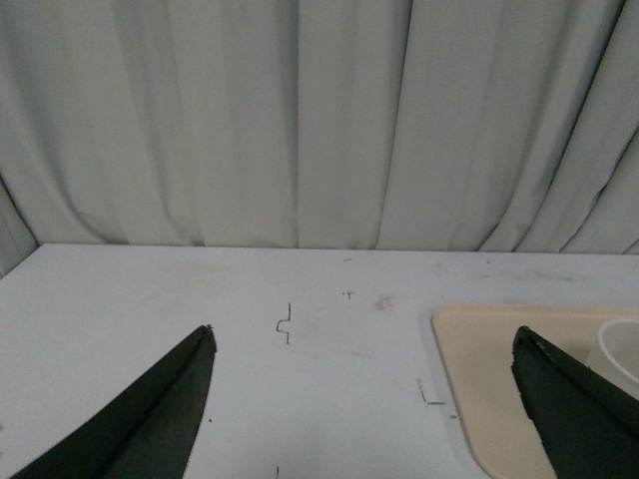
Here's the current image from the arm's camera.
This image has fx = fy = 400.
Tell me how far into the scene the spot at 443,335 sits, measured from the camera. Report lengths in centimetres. 46.1 cm.
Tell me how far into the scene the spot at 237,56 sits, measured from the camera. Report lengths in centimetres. 43.5 cm.
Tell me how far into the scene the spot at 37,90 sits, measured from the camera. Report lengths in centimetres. 46.8 cm.
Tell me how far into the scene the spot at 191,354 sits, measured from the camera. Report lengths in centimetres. 8.6 cm.
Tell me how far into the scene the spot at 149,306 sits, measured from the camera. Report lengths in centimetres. 49.7 cm.
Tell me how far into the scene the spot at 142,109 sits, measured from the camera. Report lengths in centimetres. 47.4 cm.
